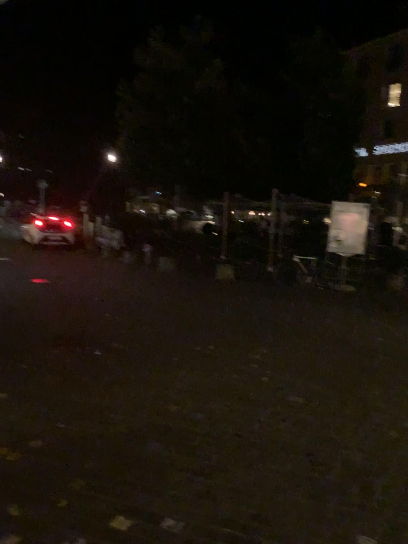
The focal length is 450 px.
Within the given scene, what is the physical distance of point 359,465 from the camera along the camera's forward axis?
307 centimetres

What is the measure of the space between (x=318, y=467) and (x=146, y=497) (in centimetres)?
117

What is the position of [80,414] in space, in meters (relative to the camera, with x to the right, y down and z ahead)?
(-0.99, 1.20, 3.67)

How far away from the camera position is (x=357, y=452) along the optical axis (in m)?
3.24

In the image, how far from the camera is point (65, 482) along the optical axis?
8.87ft

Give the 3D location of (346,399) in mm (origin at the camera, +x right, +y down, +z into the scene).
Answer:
(1335, 1245, 4227)

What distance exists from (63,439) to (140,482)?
79 cm

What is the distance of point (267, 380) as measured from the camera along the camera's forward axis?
4680 millimetres

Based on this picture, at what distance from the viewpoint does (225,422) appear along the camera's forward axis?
3637mm

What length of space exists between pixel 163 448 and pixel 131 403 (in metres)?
0.85

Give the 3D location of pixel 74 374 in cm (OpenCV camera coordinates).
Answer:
(-131, 110, 462)

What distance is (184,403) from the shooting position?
13.1ft

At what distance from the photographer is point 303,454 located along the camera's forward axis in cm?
316

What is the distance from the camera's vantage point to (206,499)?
2617 millimetres

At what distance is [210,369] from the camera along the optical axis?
4.98m
